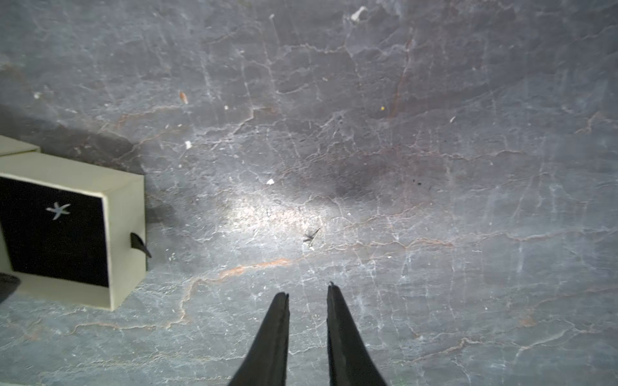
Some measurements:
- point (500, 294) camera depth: 16 cm
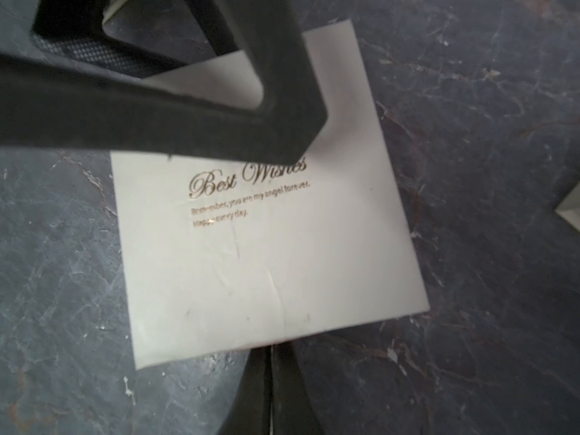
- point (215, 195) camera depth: 8 cm
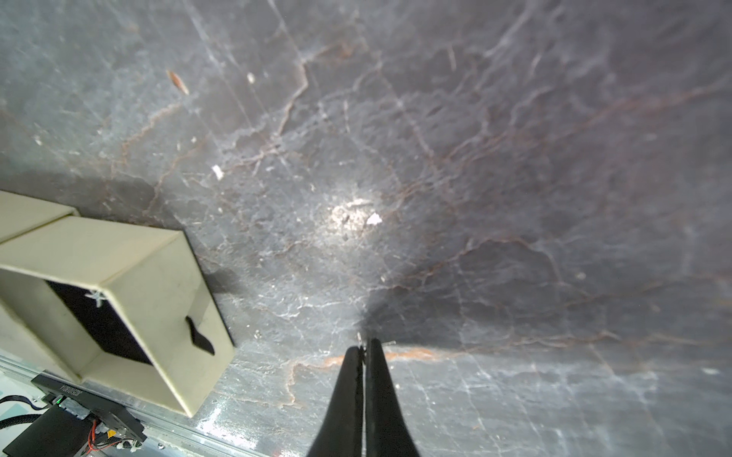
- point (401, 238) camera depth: 7 cm
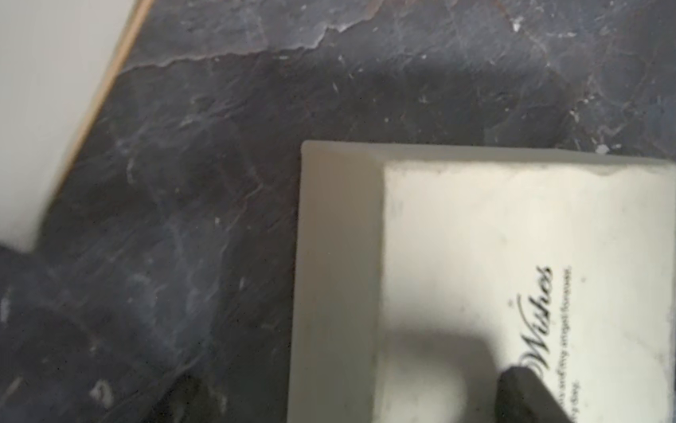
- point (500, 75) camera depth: 14 cm
